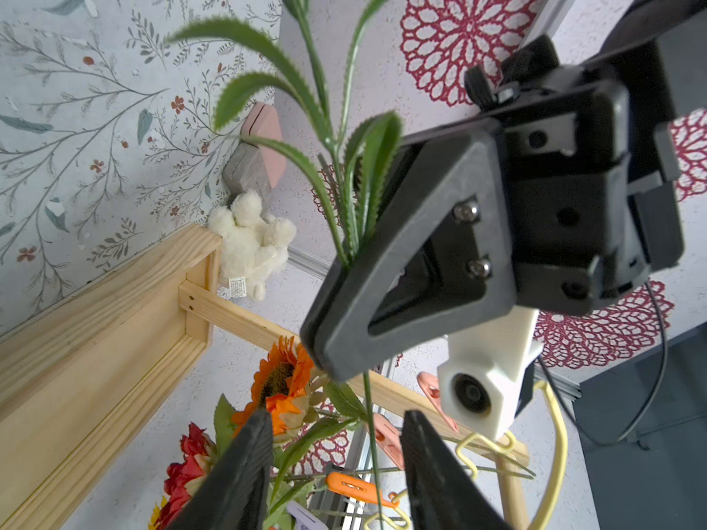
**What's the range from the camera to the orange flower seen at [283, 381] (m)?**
0.247 m

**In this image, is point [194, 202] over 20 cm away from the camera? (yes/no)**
Yes

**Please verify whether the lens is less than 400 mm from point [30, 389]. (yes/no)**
Yes

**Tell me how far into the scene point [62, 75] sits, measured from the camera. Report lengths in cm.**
20.2 cm

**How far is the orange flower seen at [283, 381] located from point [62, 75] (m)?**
0.273 m

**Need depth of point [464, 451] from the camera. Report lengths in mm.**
659 mm

